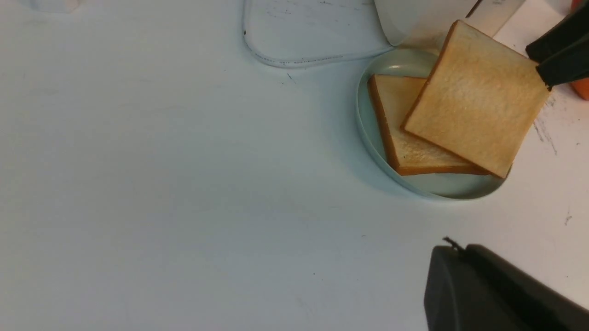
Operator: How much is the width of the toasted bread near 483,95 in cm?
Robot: 11.4
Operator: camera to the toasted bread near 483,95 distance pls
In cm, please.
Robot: 41.1
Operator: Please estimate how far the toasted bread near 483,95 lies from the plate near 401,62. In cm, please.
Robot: 10.3
